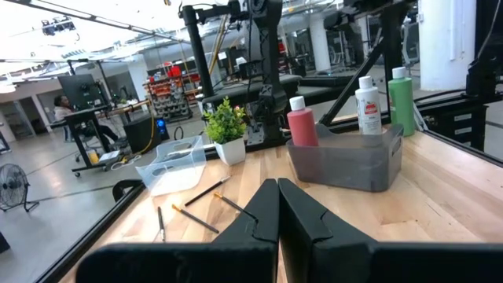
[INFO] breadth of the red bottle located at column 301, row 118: 0.05 m
